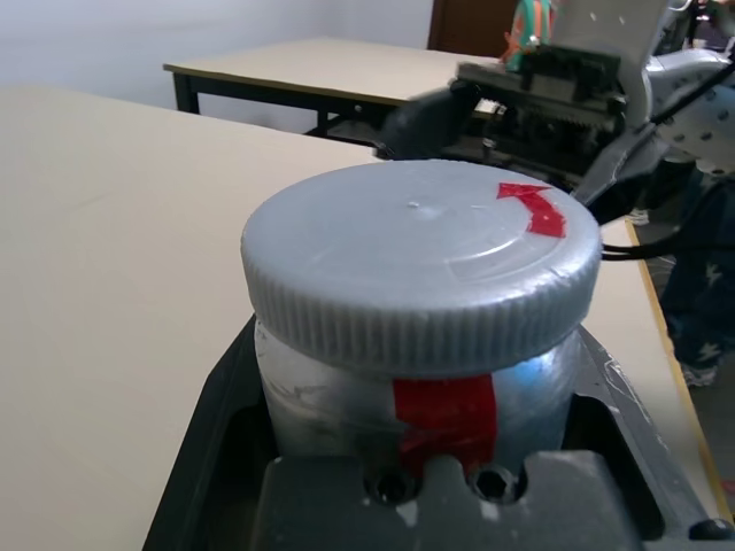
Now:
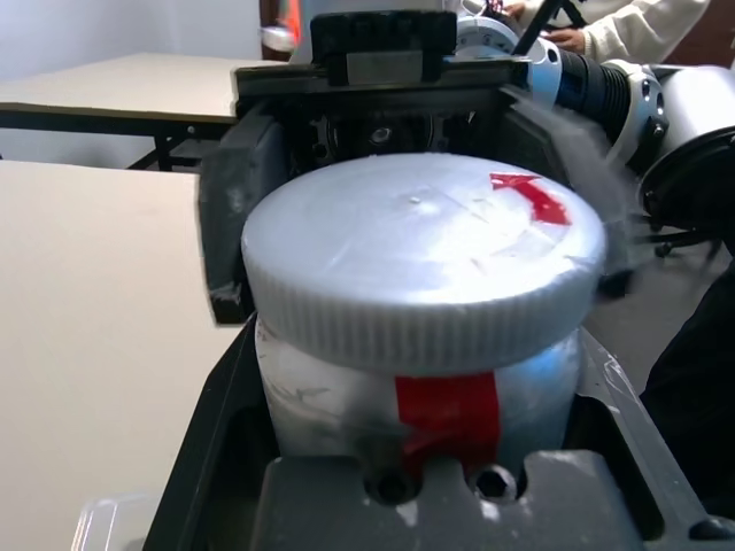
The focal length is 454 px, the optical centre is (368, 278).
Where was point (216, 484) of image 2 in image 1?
on the gripper
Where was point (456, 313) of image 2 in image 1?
moved
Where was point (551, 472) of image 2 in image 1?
on the gripper
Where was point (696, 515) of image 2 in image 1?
on the gripper
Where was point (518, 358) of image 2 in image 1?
on the gripper
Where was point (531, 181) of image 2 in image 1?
on the gripper
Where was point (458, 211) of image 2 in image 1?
moved
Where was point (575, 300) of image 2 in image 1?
on the gripper
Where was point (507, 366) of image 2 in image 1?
on the gripper
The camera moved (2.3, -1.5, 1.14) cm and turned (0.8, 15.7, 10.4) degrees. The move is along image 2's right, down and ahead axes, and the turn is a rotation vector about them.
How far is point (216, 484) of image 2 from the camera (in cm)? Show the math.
In image 1: it moves with the camera, so can't triangulate
Depth by eye ≈ 6.9 cm
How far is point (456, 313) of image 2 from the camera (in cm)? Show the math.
In image 1: it moved, so can't triangulate
Depth by eye ≈ 6.0 cm
